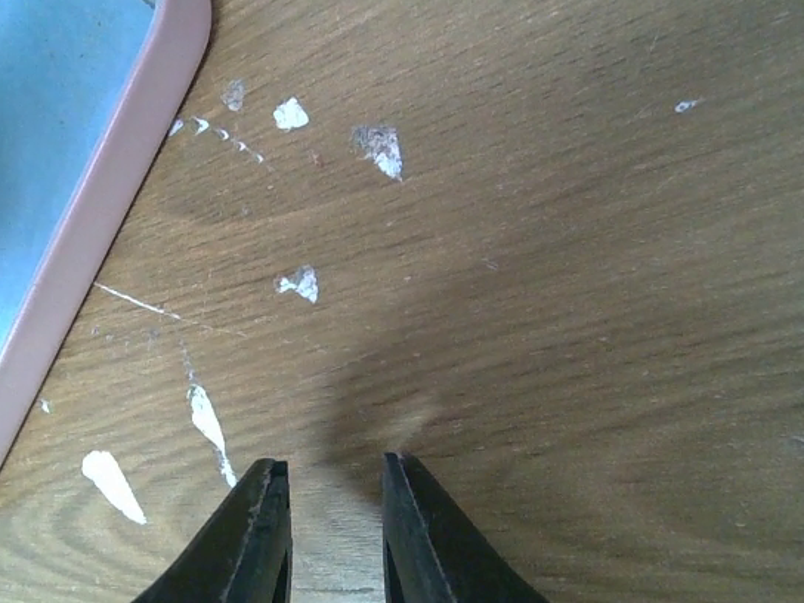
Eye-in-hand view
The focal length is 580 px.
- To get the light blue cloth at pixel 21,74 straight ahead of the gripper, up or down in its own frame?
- Move up.
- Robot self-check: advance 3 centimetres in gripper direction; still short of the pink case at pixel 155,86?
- Yes.
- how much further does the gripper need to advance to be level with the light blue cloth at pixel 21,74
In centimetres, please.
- Something like 8 centimetres.
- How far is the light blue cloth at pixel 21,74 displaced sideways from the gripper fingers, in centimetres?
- 8 centimetres to the left.
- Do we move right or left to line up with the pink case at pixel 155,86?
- I'm going with left.
